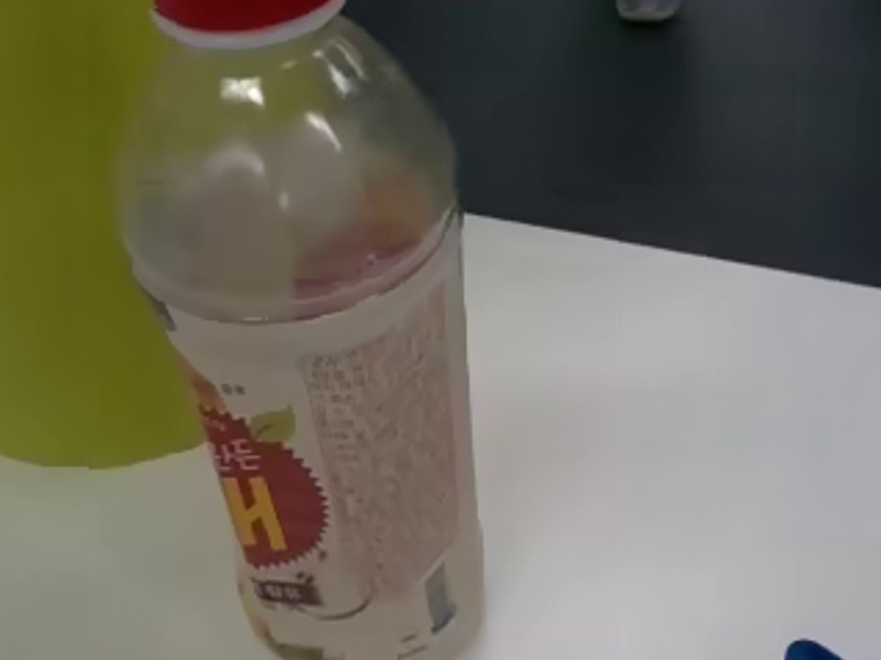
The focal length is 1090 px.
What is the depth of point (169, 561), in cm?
33.2
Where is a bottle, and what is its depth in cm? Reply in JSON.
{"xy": [302, 236], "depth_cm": 18.6}
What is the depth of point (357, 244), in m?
0.189
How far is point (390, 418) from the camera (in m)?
0.219
